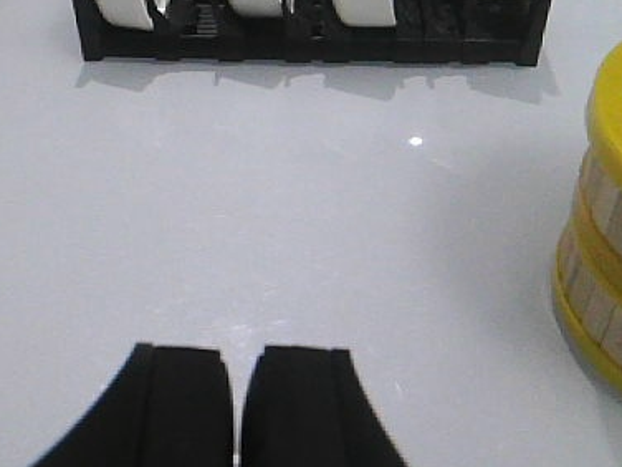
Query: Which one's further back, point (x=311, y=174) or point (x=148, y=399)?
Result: Point (x=311, y=174)
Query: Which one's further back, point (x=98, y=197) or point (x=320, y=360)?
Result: Point (x=98, y=197)
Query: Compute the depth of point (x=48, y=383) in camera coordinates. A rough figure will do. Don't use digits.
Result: Four hundred sixty-seven millimetres
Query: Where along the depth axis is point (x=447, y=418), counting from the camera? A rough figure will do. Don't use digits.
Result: Four hundred fifty-seven millimetres
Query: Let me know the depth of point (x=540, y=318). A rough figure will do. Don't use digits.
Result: Five hundred eleven millimetres
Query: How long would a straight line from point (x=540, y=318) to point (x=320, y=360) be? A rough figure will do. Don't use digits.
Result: Four hundred twenty-four millimetres
